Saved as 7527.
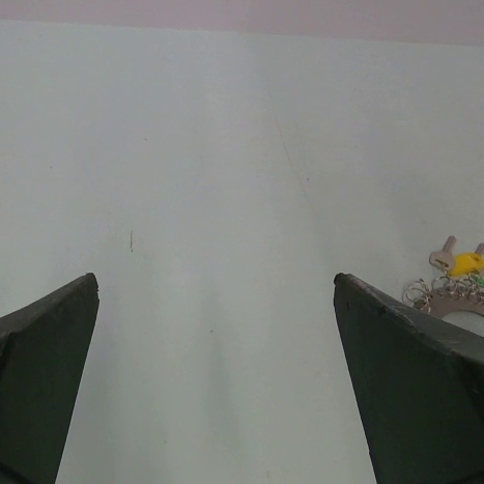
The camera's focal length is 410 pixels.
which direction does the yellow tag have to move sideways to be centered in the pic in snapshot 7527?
Left
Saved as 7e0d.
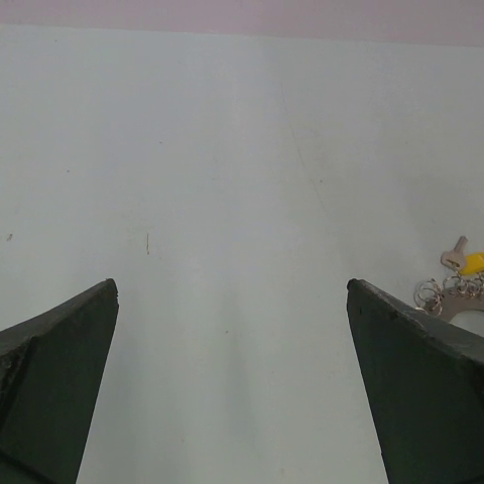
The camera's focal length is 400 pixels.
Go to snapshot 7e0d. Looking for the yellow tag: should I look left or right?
Right
